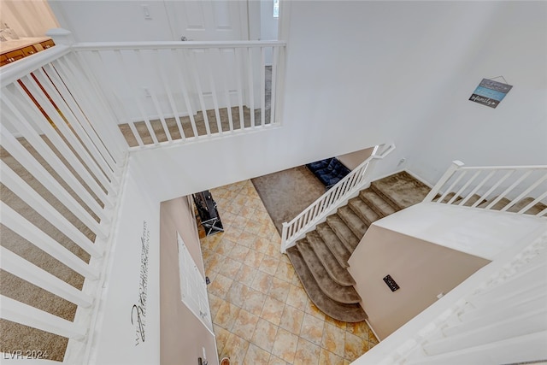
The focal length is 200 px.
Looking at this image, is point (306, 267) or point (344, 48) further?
point (306, 267)

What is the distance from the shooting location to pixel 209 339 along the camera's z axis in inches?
96.7

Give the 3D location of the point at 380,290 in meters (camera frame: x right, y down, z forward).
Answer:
(1.41, 1.41, 2.59)

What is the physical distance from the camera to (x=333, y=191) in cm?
351

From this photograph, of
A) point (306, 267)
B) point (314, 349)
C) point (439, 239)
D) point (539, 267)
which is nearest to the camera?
point (539, 267)

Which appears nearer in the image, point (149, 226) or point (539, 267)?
point (539, 267)

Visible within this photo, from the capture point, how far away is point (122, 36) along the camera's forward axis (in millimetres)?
2002

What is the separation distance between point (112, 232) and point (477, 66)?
455 cm

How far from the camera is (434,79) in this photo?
2.72m

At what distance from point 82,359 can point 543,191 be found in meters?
4.35

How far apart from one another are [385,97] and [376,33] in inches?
31.0

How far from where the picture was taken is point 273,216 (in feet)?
14.8

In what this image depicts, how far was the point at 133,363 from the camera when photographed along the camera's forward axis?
0.86 m

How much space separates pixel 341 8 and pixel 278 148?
1.36 meters

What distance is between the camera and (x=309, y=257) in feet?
11.5

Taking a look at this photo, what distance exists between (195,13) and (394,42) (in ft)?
7.05

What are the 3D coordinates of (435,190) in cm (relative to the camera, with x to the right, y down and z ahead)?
(190, 9, 231)

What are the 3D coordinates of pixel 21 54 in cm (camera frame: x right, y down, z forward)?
(-278, -142, 218)

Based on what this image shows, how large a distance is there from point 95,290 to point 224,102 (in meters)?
2.41

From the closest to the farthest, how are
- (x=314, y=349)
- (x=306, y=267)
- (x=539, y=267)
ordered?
1. (x=539, y=267)
2. (x=314, y=349)
3. (x=306, y=267)

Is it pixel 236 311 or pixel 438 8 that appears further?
pixel 236 311

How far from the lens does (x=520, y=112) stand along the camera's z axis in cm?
251

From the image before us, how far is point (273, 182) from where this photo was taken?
5465mm
